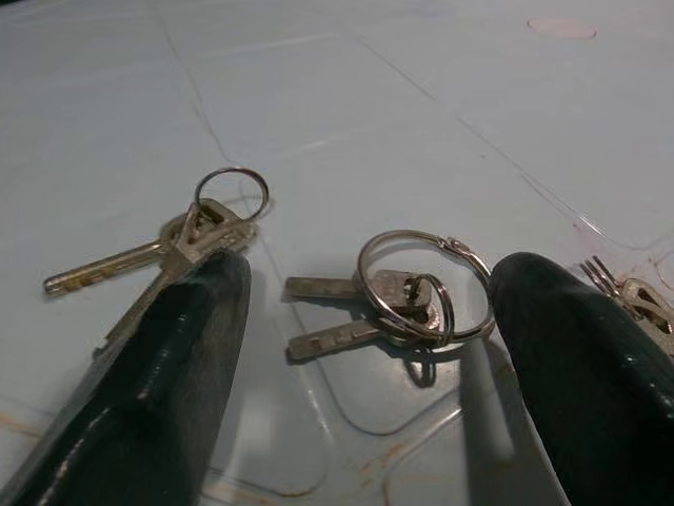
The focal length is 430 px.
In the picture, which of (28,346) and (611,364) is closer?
(611,364)

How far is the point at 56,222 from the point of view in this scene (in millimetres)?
141

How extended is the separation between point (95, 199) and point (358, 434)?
12.2cm

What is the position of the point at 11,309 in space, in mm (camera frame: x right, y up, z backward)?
(-90, -18, -116)

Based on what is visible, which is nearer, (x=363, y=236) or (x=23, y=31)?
(x=363, y=236)

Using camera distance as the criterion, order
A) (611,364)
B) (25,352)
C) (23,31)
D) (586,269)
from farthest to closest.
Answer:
(23,31), (586,269), (25,352), (611,364)

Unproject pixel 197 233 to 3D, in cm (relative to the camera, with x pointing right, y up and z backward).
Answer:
(-4.4, 0.4, -13.4)

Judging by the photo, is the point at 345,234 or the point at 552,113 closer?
the point at 345,234

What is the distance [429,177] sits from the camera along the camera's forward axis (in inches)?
6.76

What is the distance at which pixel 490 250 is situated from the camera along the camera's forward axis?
14.1 centimetres

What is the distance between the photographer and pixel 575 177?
0.177m

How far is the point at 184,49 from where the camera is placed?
26.6 centimetres

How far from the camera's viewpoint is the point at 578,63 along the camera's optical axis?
281mm

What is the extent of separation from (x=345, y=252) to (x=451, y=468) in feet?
0.224

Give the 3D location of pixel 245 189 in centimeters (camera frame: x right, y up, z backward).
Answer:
(-3.4, 2.1, -15.9)

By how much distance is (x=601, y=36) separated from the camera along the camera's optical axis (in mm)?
328

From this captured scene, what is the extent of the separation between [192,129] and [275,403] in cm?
13.7

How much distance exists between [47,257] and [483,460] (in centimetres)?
13.4

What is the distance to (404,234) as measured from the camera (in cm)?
14.3

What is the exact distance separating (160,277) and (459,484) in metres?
0.093

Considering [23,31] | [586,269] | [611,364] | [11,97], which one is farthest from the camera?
[23,31]

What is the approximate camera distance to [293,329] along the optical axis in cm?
11.6

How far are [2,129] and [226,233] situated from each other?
0.129m
